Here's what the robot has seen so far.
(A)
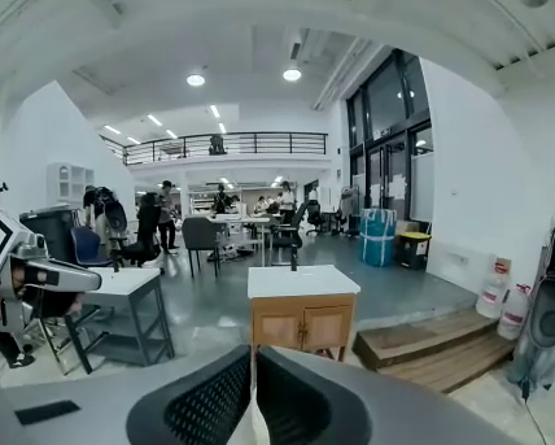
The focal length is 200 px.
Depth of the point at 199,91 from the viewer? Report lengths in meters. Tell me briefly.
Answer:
Around 5.7 m.
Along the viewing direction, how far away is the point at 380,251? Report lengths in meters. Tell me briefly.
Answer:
3.0 m, roughly.
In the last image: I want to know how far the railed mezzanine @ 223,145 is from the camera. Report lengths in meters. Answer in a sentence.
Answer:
I'd estimate 6.6 m.
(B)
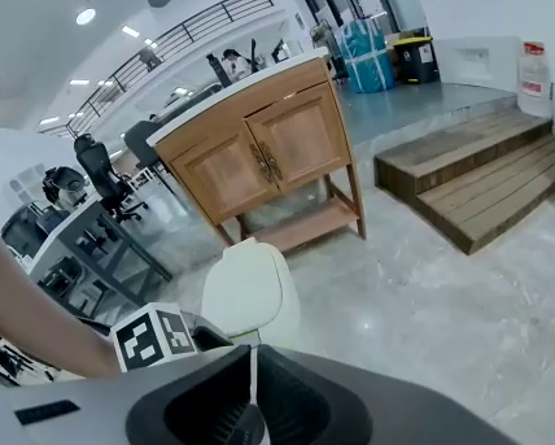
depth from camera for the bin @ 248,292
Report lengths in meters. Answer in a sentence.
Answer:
Its depth is about 0.4 m.
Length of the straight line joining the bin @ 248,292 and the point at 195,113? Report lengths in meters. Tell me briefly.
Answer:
Approximately 0.5 m.
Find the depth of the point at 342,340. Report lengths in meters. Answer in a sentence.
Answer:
I'd estimate 0.6 m.
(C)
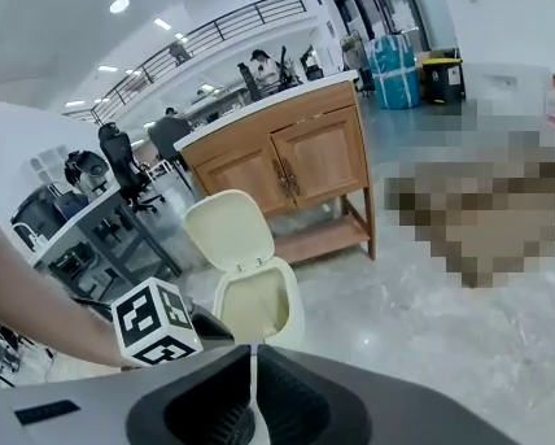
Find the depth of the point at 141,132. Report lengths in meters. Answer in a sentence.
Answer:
The camera is 5.5 m from the point at 141,132.
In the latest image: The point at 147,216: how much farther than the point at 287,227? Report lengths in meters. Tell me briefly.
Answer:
Just about 0.9 m.
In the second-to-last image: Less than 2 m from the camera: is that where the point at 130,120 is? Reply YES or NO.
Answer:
NO
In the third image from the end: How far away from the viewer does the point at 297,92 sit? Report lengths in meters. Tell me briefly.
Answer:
6.4 m from the camera.
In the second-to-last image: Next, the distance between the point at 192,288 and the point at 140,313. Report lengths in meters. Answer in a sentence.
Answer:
It comes to 1.1 m.
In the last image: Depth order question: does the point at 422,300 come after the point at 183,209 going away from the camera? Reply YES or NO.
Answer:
NO
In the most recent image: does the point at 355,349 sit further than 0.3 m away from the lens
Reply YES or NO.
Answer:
YES
